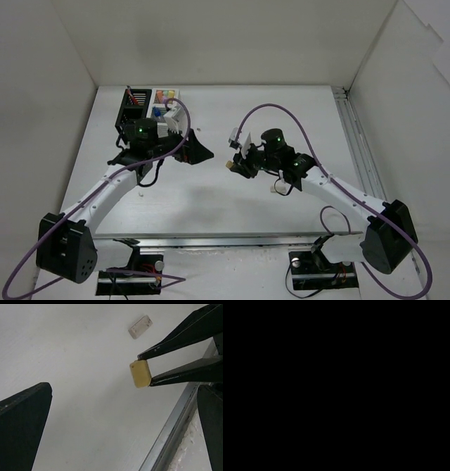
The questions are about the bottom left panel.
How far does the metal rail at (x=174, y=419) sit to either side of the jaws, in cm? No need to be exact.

9 right

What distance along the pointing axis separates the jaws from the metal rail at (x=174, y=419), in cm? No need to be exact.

12

